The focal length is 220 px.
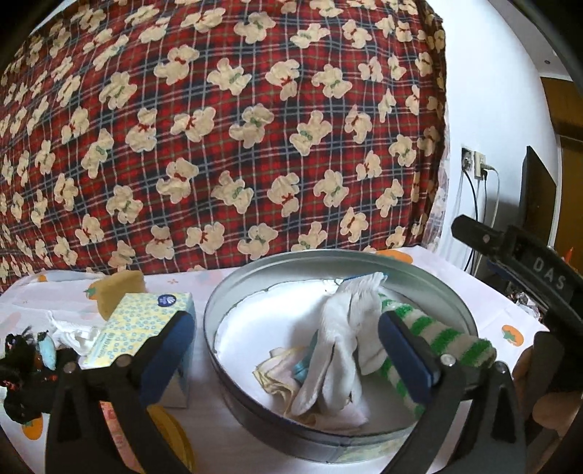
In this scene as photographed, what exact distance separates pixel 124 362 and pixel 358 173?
1.487 feet

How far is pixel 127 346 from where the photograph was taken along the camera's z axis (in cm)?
14.1

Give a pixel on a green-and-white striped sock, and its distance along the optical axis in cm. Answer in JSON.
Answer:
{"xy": [441, 335], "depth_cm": 12.5}

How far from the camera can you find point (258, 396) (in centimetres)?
15.9

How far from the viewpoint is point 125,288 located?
0.835 ft

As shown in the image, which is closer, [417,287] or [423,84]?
[417,287]

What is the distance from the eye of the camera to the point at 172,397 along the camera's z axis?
0.451 feet

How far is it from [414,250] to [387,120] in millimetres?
315

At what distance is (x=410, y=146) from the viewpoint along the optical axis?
0.408 meters

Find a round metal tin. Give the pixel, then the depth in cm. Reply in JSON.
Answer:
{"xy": [430, 280], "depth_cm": 23.4}

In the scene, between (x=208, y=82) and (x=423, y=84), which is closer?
(x=208, y=82)

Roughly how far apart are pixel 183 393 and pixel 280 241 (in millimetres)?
325

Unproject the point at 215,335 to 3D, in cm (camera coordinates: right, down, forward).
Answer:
(-7.3, 9.0, 21.4)

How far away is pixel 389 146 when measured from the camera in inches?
16.01

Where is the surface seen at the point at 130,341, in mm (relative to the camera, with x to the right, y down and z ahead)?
(-135, 80, 148)

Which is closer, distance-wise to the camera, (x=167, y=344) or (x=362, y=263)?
(x=167, y=344)

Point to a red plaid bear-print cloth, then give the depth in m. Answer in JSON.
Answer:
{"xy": [218, 127], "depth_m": 0.303}

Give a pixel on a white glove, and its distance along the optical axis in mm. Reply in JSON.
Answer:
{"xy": [339, 339], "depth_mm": 157}

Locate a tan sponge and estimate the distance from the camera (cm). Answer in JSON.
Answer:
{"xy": [120, 288], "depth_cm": 24.8}

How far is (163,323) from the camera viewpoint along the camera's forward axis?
0.179 m

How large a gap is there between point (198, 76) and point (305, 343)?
41.8cm

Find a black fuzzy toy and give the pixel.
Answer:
[18, 372]

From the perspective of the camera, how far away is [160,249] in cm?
36.9
